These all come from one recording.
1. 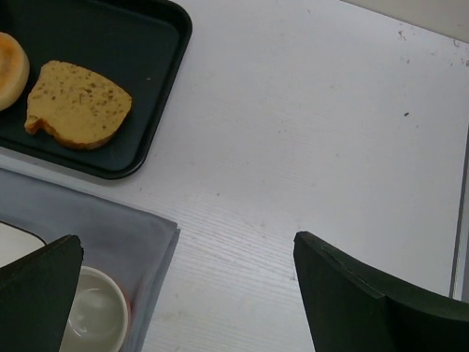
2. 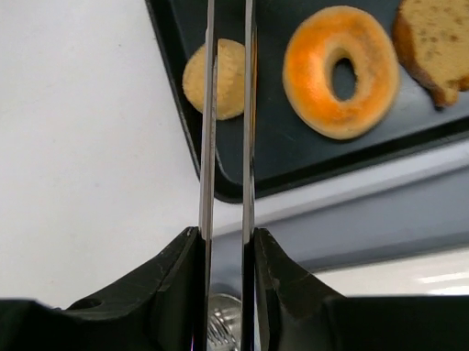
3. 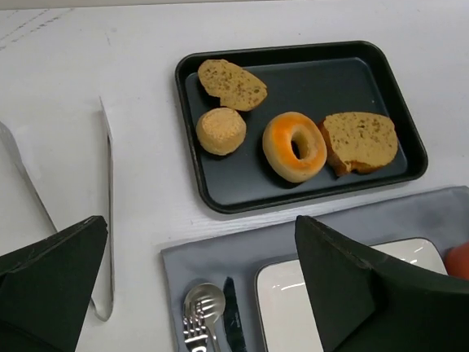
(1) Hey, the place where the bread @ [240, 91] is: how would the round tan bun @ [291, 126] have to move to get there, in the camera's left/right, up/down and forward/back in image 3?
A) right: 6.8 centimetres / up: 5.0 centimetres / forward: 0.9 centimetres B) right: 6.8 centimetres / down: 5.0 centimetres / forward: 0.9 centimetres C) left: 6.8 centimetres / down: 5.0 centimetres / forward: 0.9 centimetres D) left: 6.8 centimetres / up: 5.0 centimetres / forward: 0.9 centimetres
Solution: D)
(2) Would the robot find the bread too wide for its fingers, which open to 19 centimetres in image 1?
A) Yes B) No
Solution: B)
